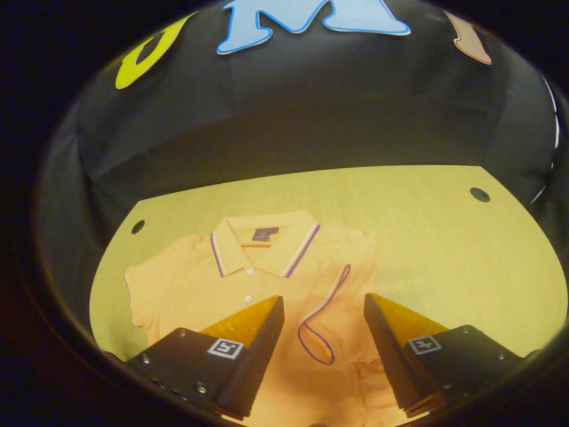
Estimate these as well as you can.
Distance of point column 170, row 191 from the lens?
A) 47 centimetres B) 271 centimetres C) 84 centimetres D) 151 centimetres
A) 47 centimetres
How much distance separates the camera from point column 226, row 96?
A) 29 centimetres B) 9 centimetres C) 16 centimetres
A) 29 centimetres
distance from point column 168, row 163 to point column 408, row 124?
A) 29 centimetres B) 56 centimetres
B) 56 centimetres
how far is it point column 227, row 277 to point column 170, row 191
A) 23 centimetres B) 65 centimetres C) 38 centimetres
C) 38 centimetres
